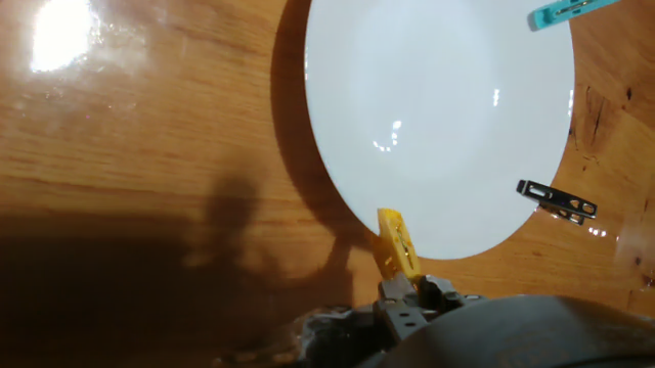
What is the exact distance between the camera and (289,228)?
0.833 ft

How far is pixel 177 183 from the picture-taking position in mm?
220

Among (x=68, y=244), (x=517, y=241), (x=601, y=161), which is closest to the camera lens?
(x=68, y=244)

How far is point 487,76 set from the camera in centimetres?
30.7

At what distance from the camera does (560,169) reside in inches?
14.71

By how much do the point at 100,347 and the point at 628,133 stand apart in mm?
444

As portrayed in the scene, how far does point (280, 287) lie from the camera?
25.6cm

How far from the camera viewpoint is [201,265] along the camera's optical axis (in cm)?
23.1

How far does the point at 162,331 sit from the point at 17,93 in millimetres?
123

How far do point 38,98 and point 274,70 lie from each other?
0.105 meters

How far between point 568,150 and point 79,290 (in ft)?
1.164

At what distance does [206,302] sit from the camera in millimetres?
235

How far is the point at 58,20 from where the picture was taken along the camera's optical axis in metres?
0.188

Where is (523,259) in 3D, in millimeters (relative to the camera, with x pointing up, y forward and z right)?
(-56, 364, 148)

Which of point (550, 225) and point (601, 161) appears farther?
point (601, 161)

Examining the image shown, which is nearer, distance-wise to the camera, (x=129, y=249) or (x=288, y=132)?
(x=129, y=249)

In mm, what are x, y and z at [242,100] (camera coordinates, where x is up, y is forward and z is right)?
(43, 232, -46)

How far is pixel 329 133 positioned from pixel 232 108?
49 millimetres

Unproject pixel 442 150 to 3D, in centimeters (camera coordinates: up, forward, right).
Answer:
(2.3, 29.5, 6.9)

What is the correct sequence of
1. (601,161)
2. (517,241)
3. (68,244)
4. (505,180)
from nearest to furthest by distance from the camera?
(68,244)
(505,180)
(517,241)
(601,161)

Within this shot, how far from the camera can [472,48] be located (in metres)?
0.298

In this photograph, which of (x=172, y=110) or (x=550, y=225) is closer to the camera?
(x=172, y=110)
